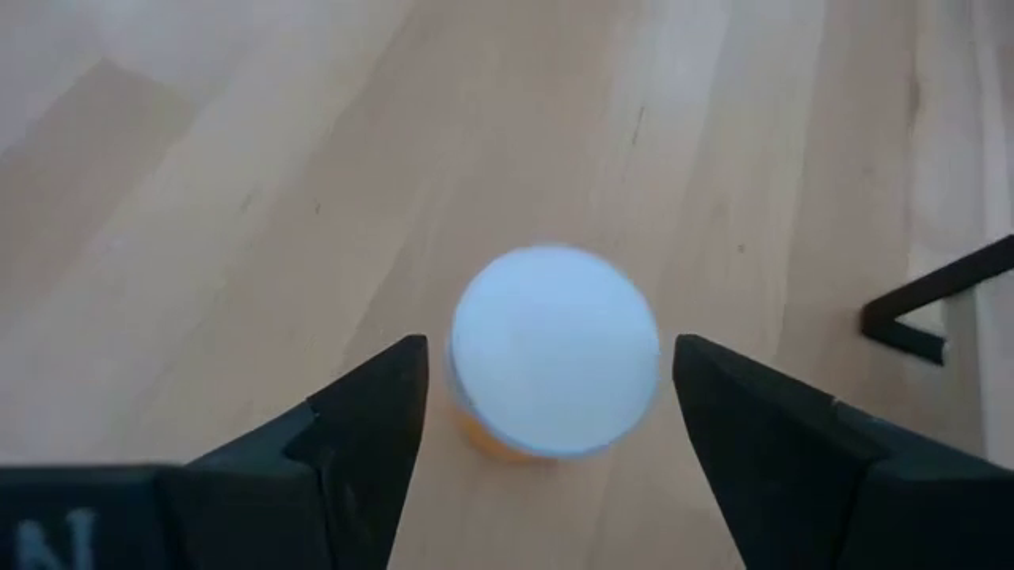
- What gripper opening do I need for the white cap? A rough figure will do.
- 4 cm
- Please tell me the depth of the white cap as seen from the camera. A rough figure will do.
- 11 cm
